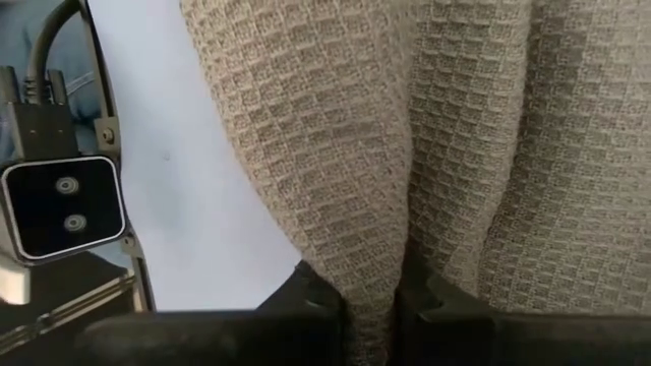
**Question:** Where in the image do you see the towel, and how far from the camera (in cm)?
**Answer:** 407,153, 7.2 cm

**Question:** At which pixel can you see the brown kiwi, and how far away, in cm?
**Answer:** not in view

